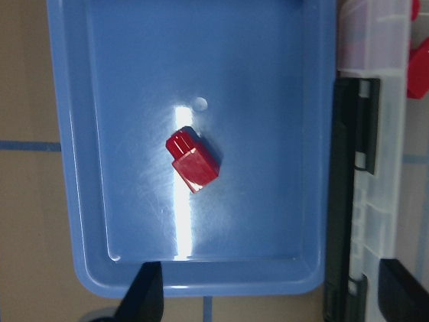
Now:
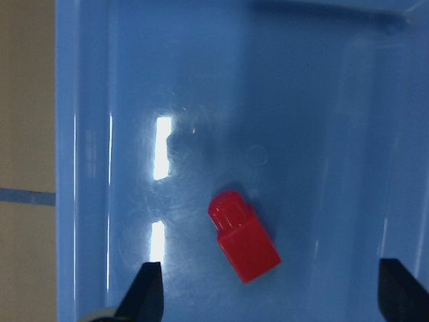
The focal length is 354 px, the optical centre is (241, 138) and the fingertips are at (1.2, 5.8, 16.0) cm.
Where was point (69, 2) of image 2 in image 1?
[56, 8]
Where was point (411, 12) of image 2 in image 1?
out of view
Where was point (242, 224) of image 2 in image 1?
[189, 151]
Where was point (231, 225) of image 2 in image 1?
[182, 152]
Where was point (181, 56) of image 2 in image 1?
[138, 37]
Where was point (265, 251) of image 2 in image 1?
[207, 169]
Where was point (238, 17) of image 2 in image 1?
[176, 6]
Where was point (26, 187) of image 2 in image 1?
[43, 140]
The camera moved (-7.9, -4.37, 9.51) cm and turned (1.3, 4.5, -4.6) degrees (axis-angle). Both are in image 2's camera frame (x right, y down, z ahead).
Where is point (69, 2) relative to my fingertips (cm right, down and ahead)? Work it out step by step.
Match in image 1: (56, 8)
Lens distortion: small
Corrected for the turn = (56, 8) rotated by (-1.3, -4.5, 4.6) degrees = (32, -5)
Disparity in x = 32 - 69 = -37 px
Pixels from centre = 32 - 241 = -209 px
Depth = (focal length * move right - pixels from centre * move ahead) / disparity = (354 * (-7.9) - (-209) * 9.51) / (-37) = (-2796.6 - (-1987.59)) / (-37) = -809.01 / (-37) = 21.9 cm
Right of the camera = (x - centre x) * depth / focal length = (69 - 241) * 21.9 / 354 = -10.6 cm
Down from the camera = (y - centre y) * depth / focal length = (2 - 138) * 21.9 / 354 = -8.4 cm
Offset = (right, down, depth) - fingertips = (-10.6, -8.4, 21.9) - (1.2, 5.8, 16.0) = (-11.8, -14.2, 5.9) cm
Between the fingers? no
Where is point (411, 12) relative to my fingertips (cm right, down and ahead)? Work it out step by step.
Match in image 1: out of view, so can't triangulate
Depth ≈ 24.6 cm
Right of the camera = (x - centre x) * depth / focal length = (411 - 241) * 24.6 / 354 = 11.8 cm
Down from the camera = (y - centre y) * depth / focal length = (12 - 138) * 24.6 / 354 = -8.8 cm
Offset = (right, down, depth) - fingertips = (11.8, -8.8, 24.6) - (1.2, 5.8, 16.0) = (10.6, -14.6, 8.6) cm
Between the fingers? no
